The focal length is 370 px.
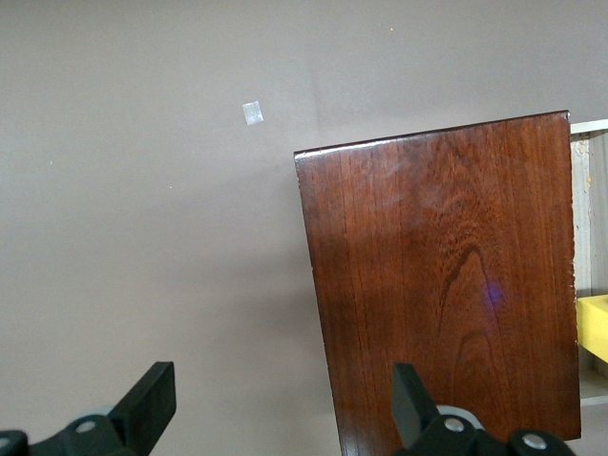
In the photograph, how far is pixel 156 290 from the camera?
0.582m

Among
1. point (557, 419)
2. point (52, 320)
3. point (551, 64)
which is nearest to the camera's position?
point (557, 419)

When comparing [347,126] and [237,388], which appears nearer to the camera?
[347,126]

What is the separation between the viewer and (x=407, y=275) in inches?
14.15

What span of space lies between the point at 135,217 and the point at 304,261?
269 millimetres

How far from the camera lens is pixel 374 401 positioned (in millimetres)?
380

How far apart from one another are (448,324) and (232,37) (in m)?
0.468

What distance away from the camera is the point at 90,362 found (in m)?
0.603

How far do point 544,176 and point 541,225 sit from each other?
1.83 inches

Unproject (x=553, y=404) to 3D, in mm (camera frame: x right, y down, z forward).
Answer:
(260, 184, 379)

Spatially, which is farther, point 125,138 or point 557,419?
point 125,138

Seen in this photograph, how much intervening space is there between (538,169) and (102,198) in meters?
0.570

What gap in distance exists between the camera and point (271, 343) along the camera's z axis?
23.30 inches

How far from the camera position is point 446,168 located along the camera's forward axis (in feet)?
1.129

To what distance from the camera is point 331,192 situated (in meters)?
0.349

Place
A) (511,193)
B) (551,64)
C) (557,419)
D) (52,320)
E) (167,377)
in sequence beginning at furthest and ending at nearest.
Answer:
1. (52,320)
2. (551,64)
3. (557,419)
4. (511,193)
5. (167,377)

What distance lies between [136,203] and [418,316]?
1.432 ft

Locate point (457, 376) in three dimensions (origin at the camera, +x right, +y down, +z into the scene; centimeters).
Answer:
(15.8, 15.3, 37.5)

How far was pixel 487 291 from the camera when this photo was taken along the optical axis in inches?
14.23

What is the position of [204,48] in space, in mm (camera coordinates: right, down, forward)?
(-141, -256, 527)

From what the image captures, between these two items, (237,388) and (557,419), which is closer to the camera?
(557,419)

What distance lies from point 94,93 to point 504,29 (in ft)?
1.949

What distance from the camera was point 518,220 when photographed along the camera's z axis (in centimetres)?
35.0
